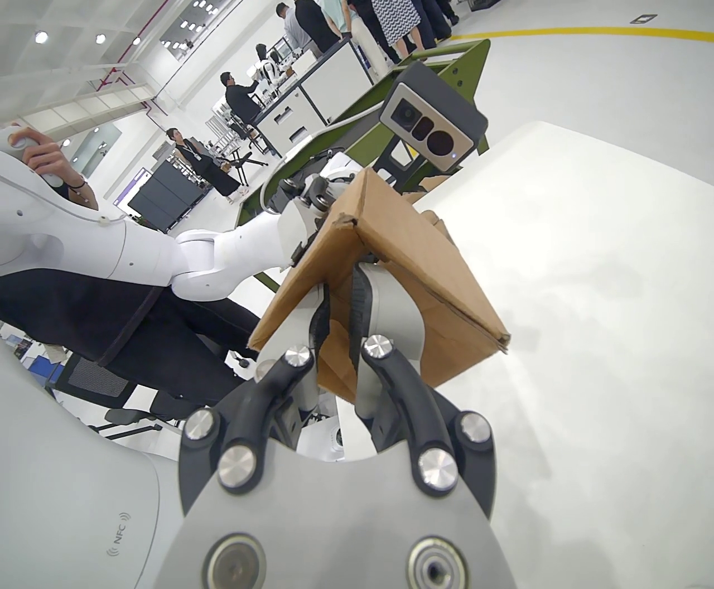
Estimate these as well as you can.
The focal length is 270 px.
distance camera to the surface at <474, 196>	51.7 cm
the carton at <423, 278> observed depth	11.4 cm
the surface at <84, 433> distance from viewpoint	26.6 cm
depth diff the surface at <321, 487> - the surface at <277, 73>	-325.2 cm
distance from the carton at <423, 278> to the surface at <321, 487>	8.4 cm
